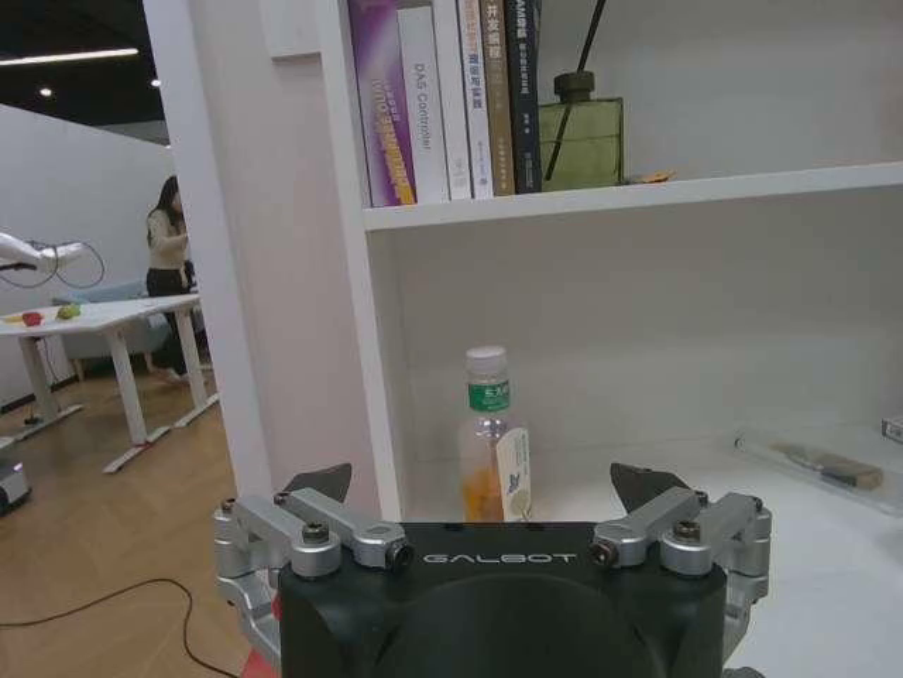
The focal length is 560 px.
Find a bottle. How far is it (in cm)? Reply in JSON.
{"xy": [494, 445], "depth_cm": 53.1}
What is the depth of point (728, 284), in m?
0.725
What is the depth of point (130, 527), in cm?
218.0
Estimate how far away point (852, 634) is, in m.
0.407
